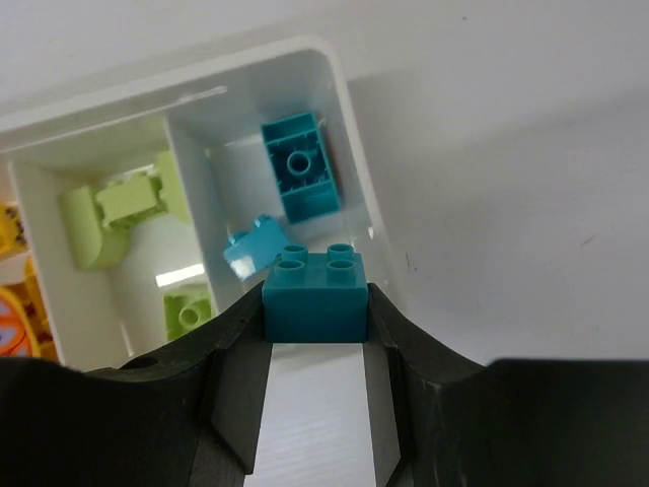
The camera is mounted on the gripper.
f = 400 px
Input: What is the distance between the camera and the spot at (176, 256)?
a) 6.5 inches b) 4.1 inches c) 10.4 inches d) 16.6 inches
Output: c) 10.4 inches
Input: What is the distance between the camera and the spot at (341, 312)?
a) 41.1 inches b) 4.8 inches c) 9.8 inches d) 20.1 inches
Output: b) 4.8 inches
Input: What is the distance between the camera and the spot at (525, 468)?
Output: 1.2 inches
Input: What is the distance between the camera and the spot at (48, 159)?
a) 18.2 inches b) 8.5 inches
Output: b) 8.5 inches
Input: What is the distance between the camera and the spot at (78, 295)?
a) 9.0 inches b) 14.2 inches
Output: a) 9.0 inches
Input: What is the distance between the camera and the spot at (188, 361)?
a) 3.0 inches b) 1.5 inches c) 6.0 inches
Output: a) 3.0 inches
